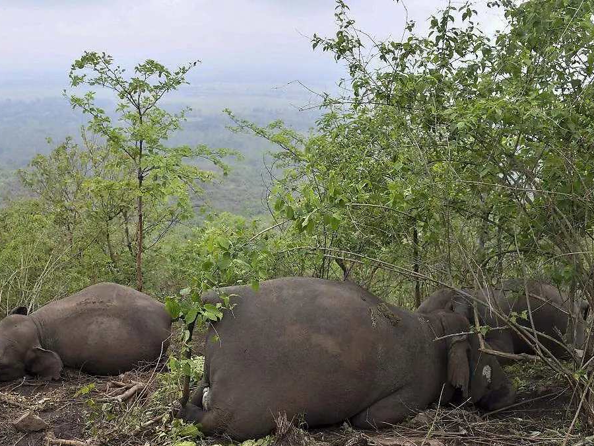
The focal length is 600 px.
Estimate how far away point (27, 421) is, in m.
5.945
